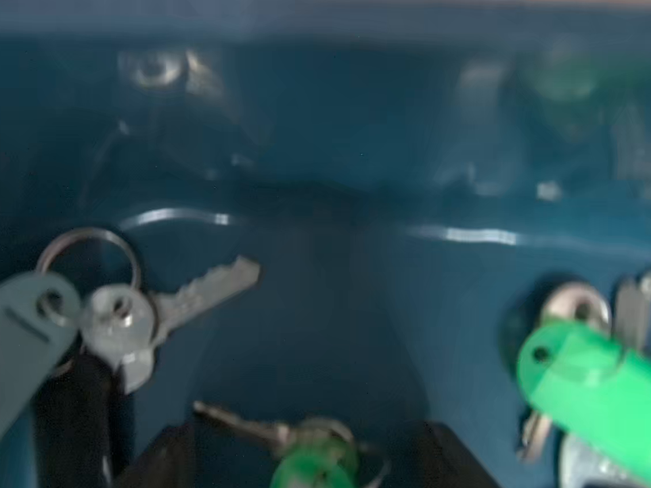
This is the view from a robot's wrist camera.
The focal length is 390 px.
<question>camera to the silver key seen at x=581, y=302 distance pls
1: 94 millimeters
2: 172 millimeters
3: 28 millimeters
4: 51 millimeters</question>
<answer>1</answer>
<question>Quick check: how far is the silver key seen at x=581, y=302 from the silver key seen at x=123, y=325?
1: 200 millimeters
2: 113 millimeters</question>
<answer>2</answer>
